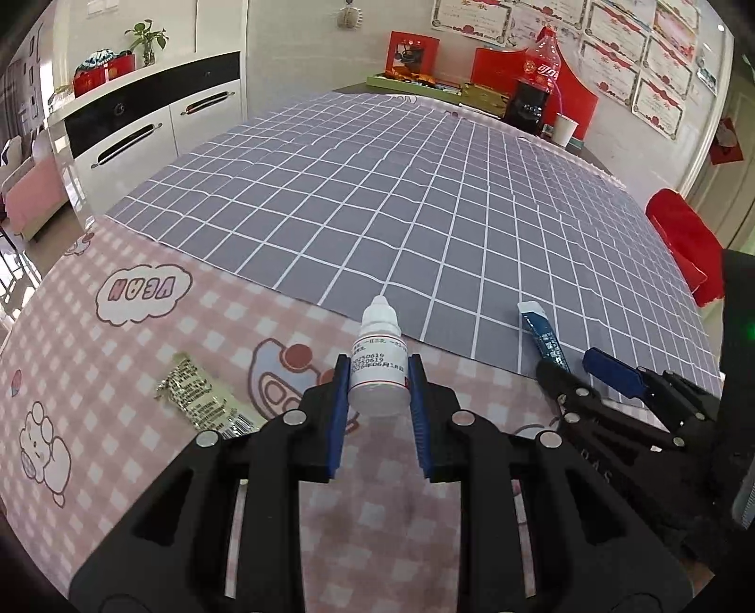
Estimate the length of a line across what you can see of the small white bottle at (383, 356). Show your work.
Physical span ~ 2.2 cm
Edges: (351, 356), (407, 356)
Span in pixels = 407 - 351 = 56 px
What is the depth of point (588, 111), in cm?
60.8
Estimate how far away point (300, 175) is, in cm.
28.6
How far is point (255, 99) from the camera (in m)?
1.097
